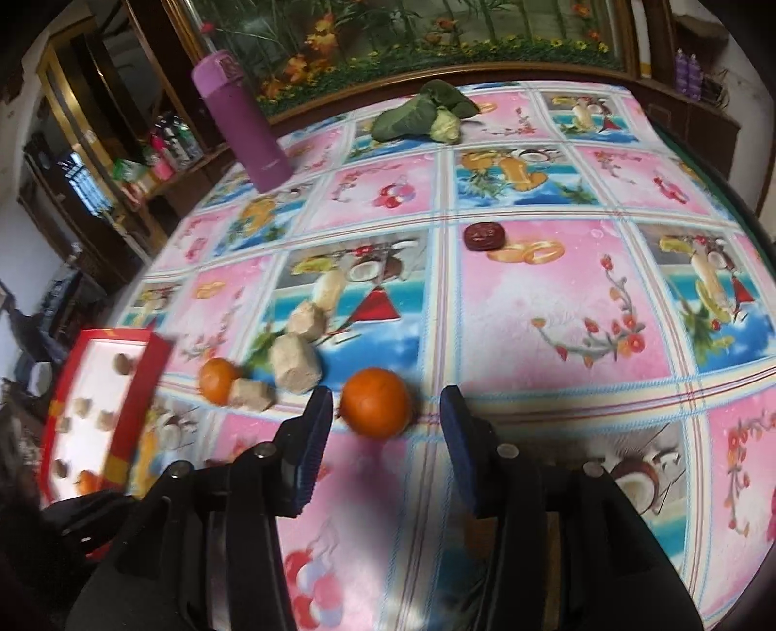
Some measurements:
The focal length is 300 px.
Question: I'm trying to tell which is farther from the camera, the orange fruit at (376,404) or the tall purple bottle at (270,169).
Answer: The tall purple bottle is more distant.

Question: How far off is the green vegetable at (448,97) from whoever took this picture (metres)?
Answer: The depth is 0.275 metres.

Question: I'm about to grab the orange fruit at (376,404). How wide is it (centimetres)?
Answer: Probably around 3.0 centimetres.

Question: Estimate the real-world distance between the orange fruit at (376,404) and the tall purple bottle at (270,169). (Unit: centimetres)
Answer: About 37.3 centimetres apart.

